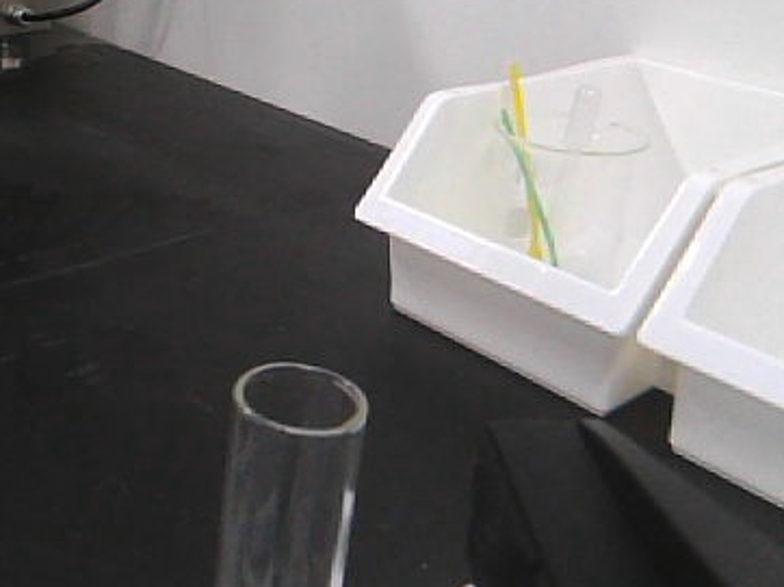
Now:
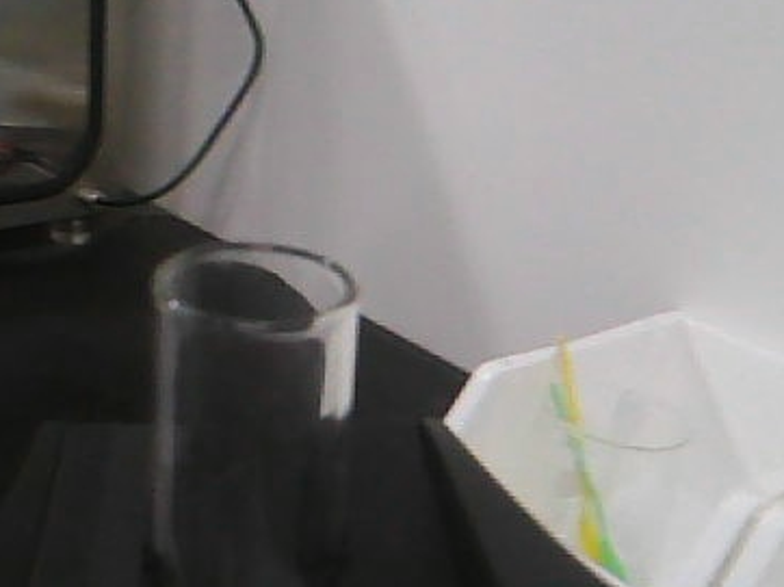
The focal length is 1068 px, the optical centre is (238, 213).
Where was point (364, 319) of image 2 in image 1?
[315, 122]
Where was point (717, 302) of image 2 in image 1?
[672, 36]
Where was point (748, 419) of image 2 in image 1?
[705, 151]
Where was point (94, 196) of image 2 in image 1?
[20, 12]
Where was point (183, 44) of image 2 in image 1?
out of view
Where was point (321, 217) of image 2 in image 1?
[262, 20]
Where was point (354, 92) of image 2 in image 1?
out of view
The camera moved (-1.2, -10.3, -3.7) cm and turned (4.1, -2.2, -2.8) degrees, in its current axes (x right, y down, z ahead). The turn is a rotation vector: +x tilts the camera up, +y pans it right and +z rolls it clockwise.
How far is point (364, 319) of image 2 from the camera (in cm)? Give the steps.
Match in image 1: (315, 122)
Lens distortion: small
With the camera's turn undone = (315, 122) rotated by (-4.1, 2.2, 2.8) degrees = (359, 203)
Disparity in y = 203 - 319 = -116 px
Pixels from centre = 203 - 213 = -10 px
Depth = (focal length * move down - pixels from centre * move ahead) / disparity = (1068 * (-10.3) - (-10) * (-3.7)) / (-116) = (-11000.4 - 37) / (-116) = -11037.4 / (-116) = 95.1 cm
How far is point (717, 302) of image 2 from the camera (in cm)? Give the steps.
Match in image 1: (672, 36)
Lens distortion: small
With the camera's turn undone = (672, 36) rotated by (-4.1, 2.2, 2.8) degrees = (723, 134)
Disparity in y = 134 - 302 = -168 px
Pixels from centre = 134 - 213 = -79 px
Depth = (focal length * move down - pixels from centre * move ahead) / disparity = (1068 * (-10.3) - (-79) * (-3.7)) / (-168) = (-11000.4 - 292.3) / (-168) = -11292.7 / (-168) = 67.2 cm
